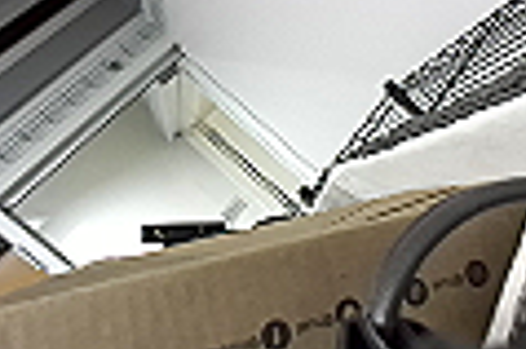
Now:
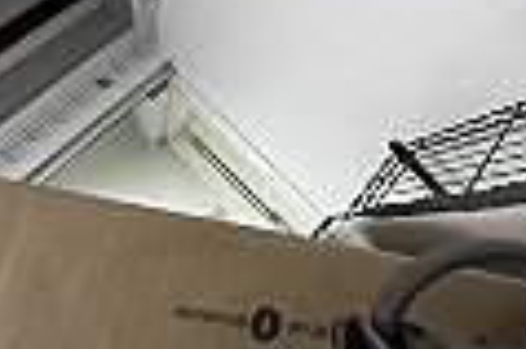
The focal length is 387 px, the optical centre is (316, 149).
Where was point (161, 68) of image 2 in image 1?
[169, 50]
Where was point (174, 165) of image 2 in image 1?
[193, 160]
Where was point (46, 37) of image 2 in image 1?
[59, 24]
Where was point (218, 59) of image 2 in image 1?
[220, 31]
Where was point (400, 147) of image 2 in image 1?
[393, 87]
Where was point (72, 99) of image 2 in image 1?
[82, 85]
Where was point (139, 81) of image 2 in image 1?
[148, 64]
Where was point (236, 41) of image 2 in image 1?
[233, 7]
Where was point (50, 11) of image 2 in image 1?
[59, 3]
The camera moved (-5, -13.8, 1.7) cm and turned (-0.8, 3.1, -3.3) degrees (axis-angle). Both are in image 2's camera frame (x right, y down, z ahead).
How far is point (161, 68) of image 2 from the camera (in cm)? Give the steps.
Match in image 1: (169, 50)
Lens distortion: small
With the camera's turn undone = (169, 50) rotated by (0.8, -3.1, 3.3) degrees = (150, 33)
Shift in y = 33 - 68 = -35 px
Pixels from centre = 33 - 149 = -116 px
Depth = (focal length × move down - pixels from centre × move ahead) / shift = (387 × (-13.8) - (-116) × 1.7) / (-35) = (-5340.6 - (-197.2)) / (-35) = -5143.4 / (-35) = 147.0 cm
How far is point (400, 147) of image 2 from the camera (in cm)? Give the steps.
Match in image 1: (393, 87)
Lens distortion: small
With the camera's turn undone = (393, 87) rotated by (0.8, -3.1, 3.3) degrees = (375, 86)
Shift in y = 86 - 147 = -61 px
Pixels from centre = 86 - 149 = -63 px
Depth = (focal length × move down - pixels from centre × move ahead) / shift = (387 × (-13.8) - (-63) × 1.7) / (-61) = (-5340.6 - (-107.1)) / (-61) = -5233.5 / (-61) = 85.8 cm
